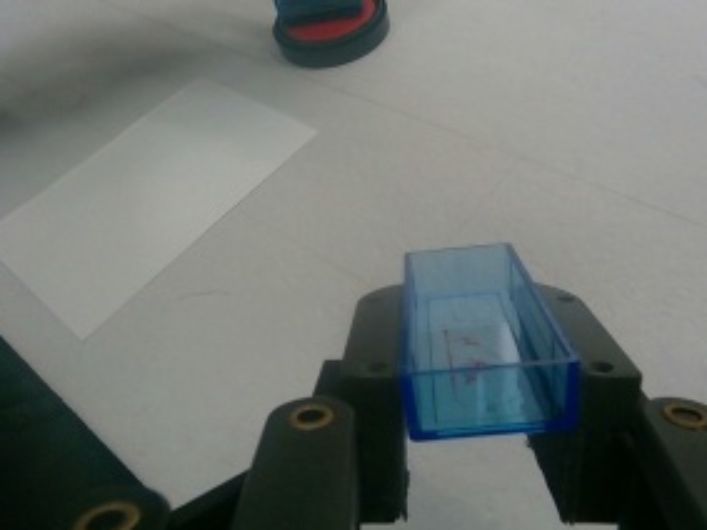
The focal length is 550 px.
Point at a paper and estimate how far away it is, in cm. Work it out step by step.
Location: (151, 201)
Edge pixels: (32, 288), (247, 97)
Size in pixels = sqrt((247 - 32)^2 + (288 - 97)^2) = 288 px
Actual size ≈ 14.7 cm
Depth = focal length * actual size / size in pixels = 550 * 14.7 / 288 = 28.1 cm
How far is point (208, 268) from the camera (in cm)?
24.0
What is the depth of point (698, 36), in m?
0.275
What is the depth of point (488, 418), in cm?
7.6
